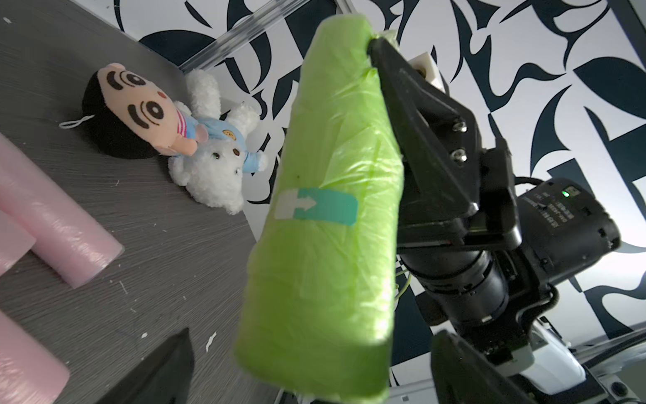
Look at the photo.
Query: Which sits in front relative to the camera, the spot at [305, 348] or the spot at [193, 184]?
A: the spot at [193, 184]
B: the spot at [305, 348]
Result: B: the spot at [305, 348]
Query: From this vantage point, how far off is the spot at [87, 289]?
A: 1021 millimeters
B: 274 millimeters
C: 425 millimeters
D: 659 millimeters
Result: B: 274 millimeters
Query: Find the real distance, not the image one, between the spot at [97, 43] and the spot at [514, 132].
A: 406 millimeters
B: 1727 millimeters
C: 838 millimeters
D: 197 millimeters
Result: C: 838 millimeters
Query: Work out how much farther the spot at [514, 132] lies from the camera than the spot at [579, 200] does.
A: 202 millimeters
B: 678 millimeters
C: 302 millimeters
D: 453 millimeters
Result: D: 453 millimeters
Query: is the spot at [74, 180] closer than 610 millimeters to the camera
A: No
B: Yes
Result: B: Yes
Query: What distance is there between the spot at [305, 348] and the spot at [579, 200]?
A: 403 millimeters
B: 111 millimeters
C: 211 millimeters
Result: C: 211 millimeters
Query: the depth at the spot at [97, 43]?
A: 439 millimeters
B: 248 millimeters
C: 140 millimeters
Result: A: 439 millimeters
